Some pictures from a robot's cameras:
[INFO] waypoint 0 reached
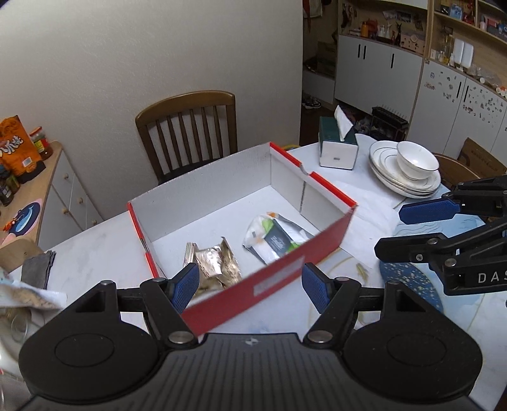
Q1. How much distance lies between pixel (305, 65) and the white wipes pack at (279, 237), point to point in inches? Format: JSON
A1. {"estimate_in": 116.3}

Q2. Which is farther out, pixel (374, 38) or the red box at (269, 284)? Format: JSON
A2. {"estimate": "pixel (374, 38)"}

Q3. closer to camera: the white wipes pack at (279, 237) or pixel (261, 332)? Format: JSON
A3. {"estimate": "pixel (261, 332)"}

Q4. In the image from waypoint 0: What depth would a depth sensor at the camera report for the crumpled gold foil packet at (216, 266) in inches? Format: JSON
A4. {"estimate_in": 13.1}

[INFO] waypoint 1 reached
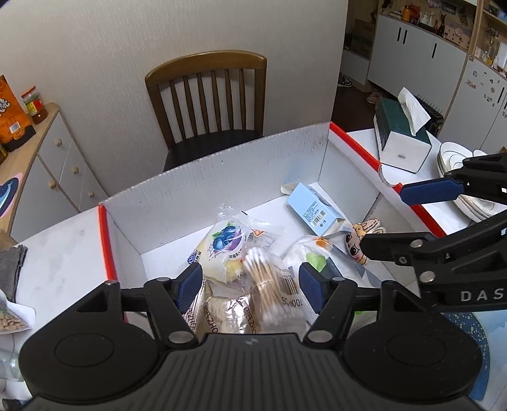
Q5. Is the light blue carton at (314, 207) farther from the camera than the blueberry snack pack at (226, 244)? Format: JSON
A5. {"estimate": true}

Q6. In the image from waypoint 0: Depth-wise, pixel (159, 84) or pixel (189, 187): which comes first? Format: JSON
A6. {"estimate": "pixel (189, 187)"}

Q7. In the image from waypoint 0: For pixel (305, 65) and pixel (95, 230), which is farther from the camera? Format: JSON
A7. {"estimate": "pixel (305, 65)"}

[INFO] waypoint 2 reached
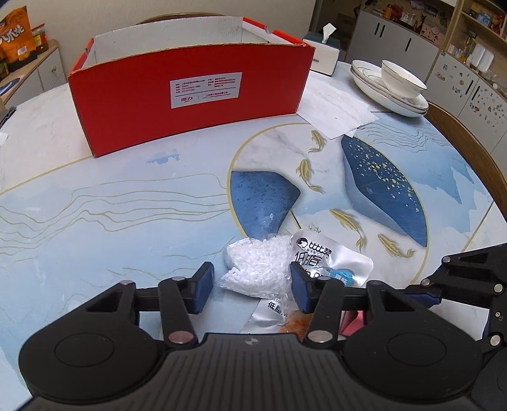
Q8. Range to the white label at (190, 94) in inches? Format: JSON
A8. {"estimate_in": 8.9}

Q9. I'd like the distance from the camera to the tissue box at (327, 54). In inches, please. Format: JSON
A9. {"estimate_in": 16.4}

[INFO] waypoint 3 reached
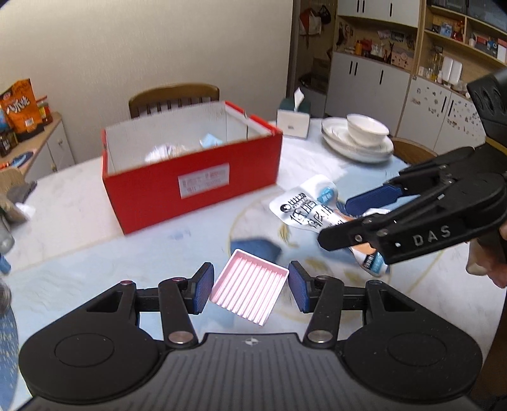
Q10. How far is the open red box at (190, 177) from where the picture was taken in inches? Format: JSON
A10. {"estimate_in": 12.9}

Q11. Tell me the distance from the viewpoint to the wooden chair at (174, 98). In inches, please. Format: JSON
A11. {"estimate_in": 40.7}

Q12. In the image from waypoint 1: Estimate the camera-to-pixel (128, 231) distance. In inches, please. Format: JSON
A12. {"estimate_in": 9.4}

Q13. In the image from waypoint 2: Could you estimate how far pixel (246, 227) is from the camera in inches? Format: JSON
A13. {"estimate_in": 8.0}

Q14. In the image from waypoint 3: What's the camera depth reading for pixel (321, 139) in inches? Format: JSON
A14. {"estimate_in": 24.2}

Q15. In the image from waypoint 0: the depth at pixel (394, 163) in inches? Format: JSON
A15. {"estimate_in": 19.7}

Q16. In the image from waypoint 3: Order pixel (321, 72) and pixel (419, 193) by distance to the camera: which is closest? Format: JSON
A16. {"estimate": "pixel (419, 193)"}

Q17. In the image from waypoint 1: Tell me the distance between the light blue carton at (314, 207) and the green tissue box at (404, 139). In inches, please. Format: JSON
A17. {"estimate_in": 8.7}

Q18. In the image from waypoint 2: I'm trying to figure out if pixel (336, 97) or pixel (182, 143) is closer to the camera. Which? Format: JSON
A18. {"estimate": "pixel (182, 143)"}

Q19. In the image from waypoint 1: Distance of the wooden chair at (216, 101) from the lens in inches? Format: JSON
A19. {"estimate_in": 35.3}

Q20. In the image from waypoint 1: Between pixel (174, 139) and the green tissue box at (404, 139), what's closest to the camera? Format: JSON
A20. {"estimate": "green tissue box at (404, 139)"}

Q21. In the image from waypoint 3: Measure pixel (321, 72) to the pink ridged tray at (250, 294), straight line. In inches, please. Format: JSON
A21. {"estimate_in": 116.5}

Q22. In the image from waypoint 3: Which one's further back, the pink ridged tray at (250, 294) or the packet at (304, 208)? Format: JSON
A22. {"estimate": "packet"}

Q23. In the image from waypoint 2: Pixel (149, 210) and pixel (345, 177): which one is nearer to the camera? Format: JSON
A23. {"estimate": "pixel (149, 210)"}

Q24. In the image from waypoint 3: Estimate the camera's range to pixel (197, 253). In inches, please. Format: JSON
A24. {"estimate_in": 12.3}

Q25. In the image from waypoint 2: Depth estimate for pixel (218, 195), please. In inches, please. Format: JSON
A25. {"estimate_in": 8.6}

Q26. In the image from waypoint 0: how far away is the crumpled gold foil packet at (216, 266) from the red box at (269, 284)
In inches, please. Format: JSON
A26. {"estimate_in": 3.3}

